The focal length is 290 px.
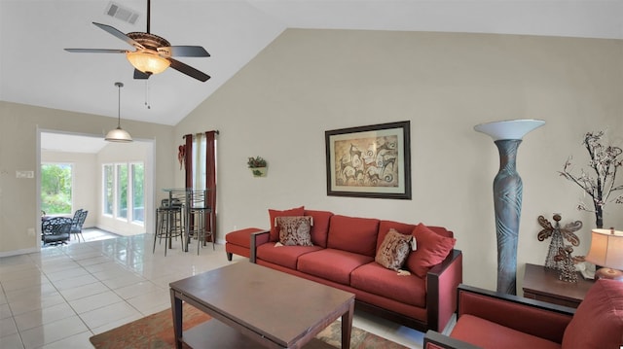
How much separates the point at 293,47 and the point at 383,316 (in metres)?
3.81

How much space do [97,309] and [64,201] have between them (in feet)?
27.7

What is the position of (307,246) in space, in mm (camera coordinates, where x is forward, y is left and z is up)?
(3594, 55, -906)

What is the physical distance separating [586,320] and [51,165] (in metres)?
11.9

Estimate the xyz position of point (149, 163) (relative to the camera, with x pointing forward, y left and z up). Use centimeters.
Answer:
(680, 386, 25)

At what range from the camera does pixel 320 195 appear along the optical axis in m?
4.18

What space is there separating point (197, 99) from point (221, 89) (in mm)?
700

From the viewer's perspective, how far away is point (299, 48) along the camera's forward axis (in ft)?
14.1

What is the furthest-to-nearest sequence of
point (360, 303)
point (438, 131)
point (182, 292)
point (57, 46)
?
point (57, 46), point (438, 131), point (360, 303), point (182, 292)

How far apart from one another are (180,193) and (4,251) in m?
2.88

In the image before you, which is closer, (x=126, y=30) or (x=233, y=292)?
(x=233, y=292)

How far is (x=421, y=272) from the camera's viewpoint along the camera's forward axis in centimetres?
252

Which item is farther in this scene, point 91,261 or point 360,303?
point 91,261

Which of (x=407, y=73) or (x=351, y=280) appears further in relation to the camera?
(x=407, y=73)

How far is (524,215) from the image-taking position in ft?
9.02

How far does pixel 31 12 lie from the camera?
3.35m

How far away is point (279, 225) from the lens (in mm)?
3762

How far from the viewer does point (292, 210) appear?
3.96 m

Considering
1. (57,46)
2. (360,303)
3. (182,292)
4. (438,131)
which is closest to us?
(182,292)

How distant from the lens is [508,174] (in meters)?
2.53

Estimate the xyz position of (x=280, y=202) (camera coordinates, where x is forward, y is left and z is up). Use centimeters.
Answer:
(466, 50, -46)

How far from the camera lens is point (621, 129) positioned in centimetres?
235

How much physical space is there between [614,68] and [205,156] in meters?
5.96
